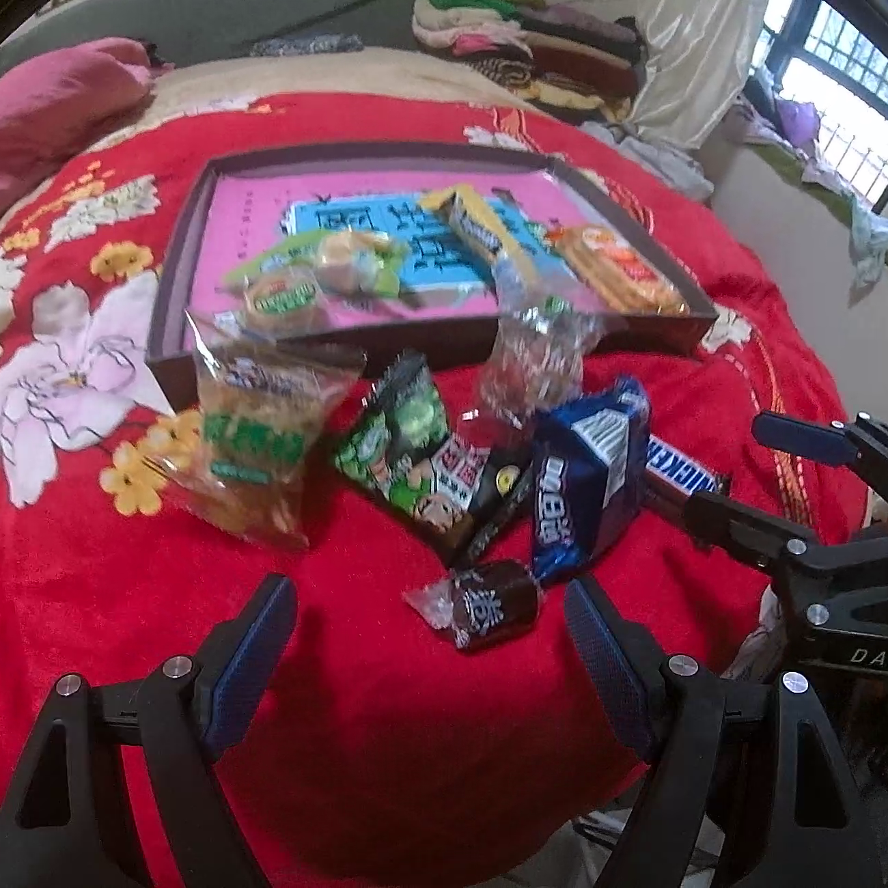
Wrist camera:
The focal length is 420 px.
If the green packet at pixel (406, 445) were in the middle of the frame, which direction, right or left, would the camera turn to put the blue Oreo pack at pixel (587, 479) there instead?

Right

To move the blue Oreo pack at pixel (587, 479) toward the middle of the image, do I slide it left or right?

Left

Taking x to grow rightward, would the offset dx = x_centre - x_object for the shallow dark tray at pixel (632, 340) be negative or positive?

Negative

If an editor dragged the two together until they overlapped, respecting occlusion by depth, which of the orange cracker pack at pixel (621, 267) or the small dark candy at pixel (492, 605) would get covered?

The orange cracker pack

If the picture were mirrored horizontally, on which side of the yellow bar would the orange cracker pack at pixel (621, 267) show up, right or left?

Left

To move the view from the yellow bar over to the orange cracker pack at pixel (621, 267), should the frame pan left or right?

Right

